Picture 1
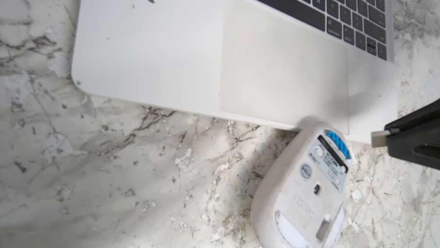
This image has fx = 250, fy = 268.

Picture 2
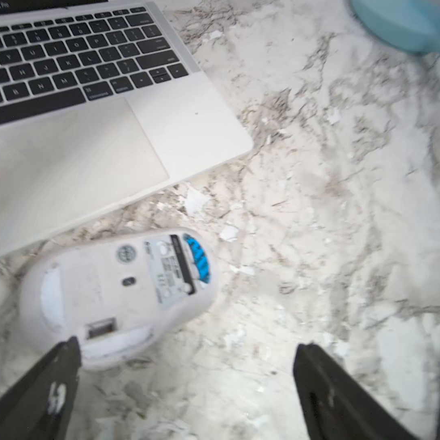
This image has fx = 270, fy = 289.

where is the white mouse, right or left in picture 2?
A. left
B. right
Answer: A.
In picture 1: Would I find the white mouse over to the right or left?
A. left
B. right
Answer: B.
